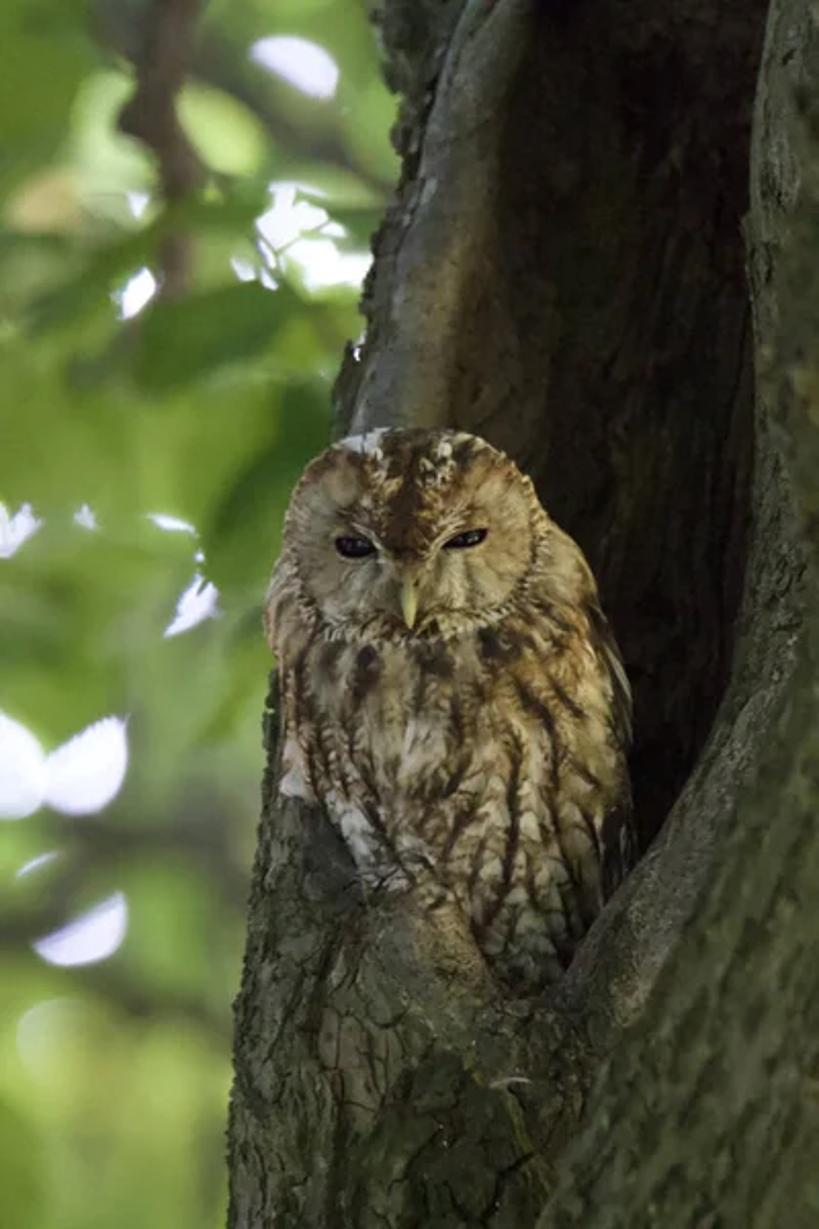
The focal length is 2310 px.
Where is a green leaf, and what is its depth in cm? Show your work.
Pixel: (207, 332)
Edge pixels: (134, 363), (295, 298)
Span in pixels = sqrt((295 - 134)^2 + (363 - 298)^2) = 174 px
Actual span: about 10.0 cm
Distance = focal length * actual span / span in pixels = 2310 * 10.0 / 174 = 132.8 cm
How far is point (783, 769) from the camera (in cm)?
88.3
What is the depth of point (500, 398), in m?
1.412
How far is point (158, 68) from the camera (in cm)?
156.3
